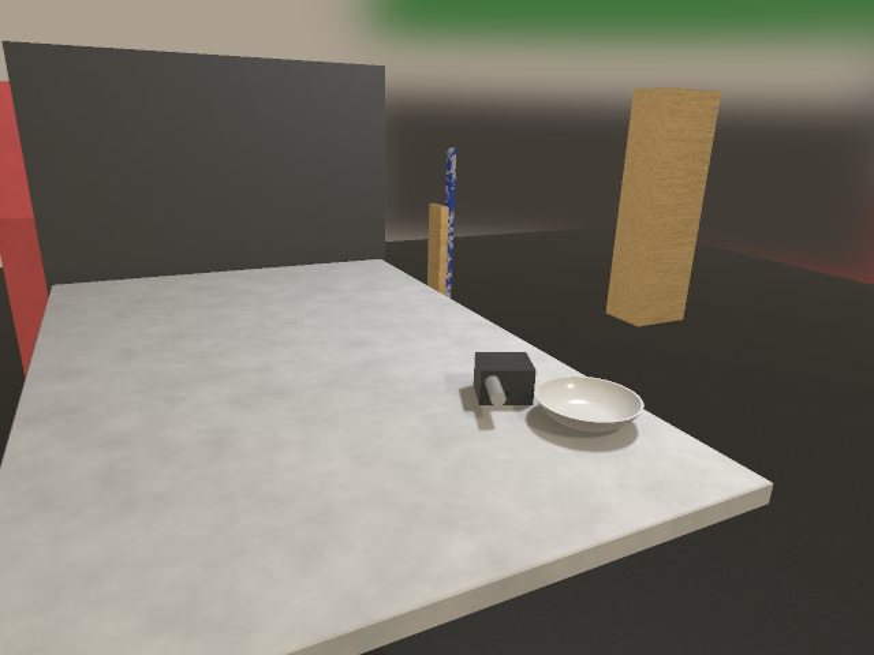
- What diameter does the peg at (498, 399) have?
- 0.020m
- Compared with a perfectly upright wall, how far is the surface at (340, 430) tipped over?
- 90 deg
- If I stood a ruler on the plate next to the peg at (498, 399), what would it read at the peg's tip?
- 0.054m
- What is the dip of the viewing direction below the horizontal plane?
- 19 deg
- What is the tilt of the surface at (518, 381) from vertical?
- 0 deg
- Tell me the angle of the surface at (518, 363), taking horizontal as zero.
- 1 deg
